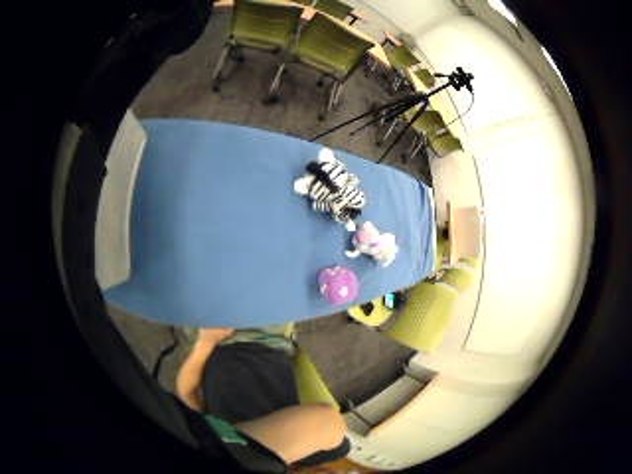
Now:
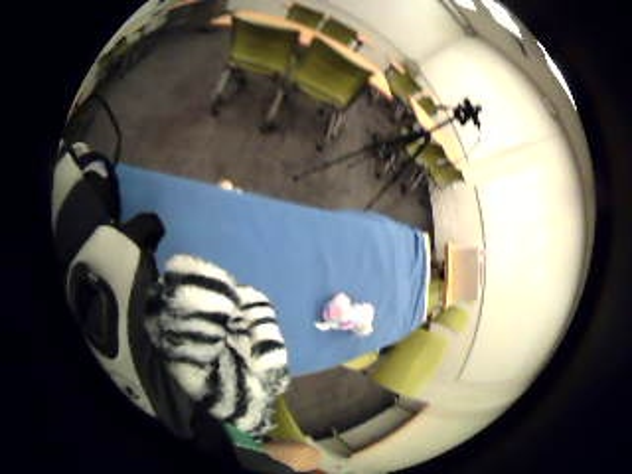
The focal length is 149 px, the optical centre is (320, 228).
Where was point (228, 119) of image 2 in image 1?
[229, 94]
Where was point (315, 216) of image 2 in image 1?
[339, 156]
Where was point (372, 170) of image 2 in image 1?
[372, 139]
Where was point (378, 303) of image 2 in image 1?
[396, 237]
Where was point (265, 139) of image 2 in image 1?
[269, 110]
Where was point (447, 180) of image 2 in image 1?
[446, 149]
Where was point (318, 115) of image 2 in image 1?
[318, 87]
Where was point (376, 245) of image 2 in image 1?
[389, 187]
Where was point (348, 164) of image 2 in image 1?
[350, 133]
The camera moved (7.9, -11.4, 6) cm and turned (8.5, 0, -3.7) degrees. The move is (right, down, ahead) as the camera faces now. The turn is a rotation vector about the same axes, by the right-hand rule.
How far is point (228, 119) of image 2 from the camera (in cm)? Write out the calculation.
In image 1: (229, 94)
Lens distortion: too large to triangulate
Depth by eye ≈ 91.0 cm
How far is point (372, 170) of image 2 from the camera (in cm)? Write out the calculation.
In image 1: (372, 139)
Lens distortion: too large to triangulate
Depth by eye ≈ 157.6 cm
